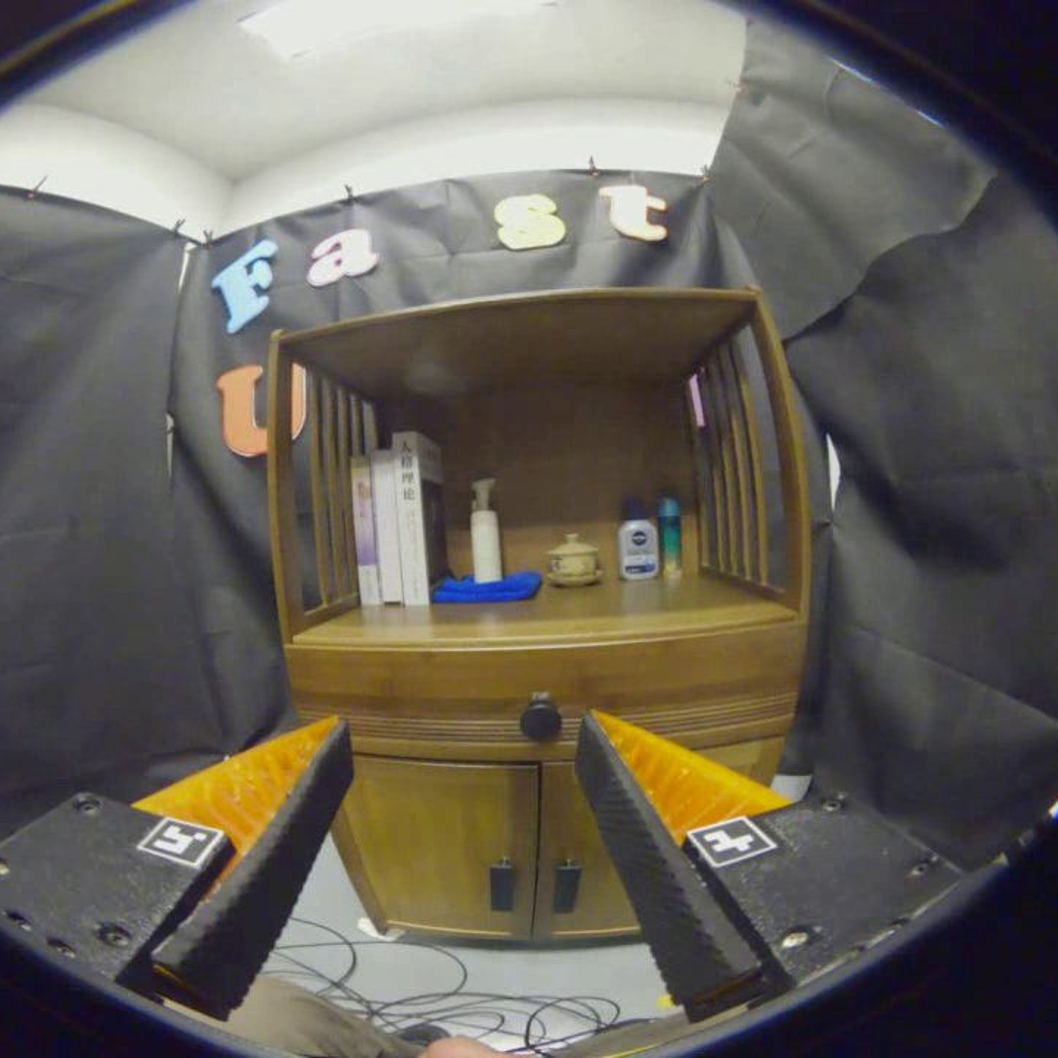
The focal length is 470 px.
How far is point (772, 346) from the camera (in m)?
0.40
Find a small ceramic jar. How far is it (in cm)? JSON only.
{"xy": [578, 556], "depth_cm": 86.1}
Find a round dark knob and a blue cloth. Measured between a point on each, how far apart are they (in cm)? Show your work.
Round dark knob: pixel (538, 714), depth: about 42.0 cm
Blue cloth: pixel (460, 589), depth: about 80.3 cm
Difference across the image: about 12.2 cm
Depth difference = 80.3 - 42.0 = 38.3 cm
Distance = sqrt(difference across the image^2 + depth difference^2) = sqrt(12.2^2 + 38.3^2) = 40.2 cm
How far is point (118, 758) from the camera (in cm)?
91.0
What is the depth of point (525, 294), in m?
0.49
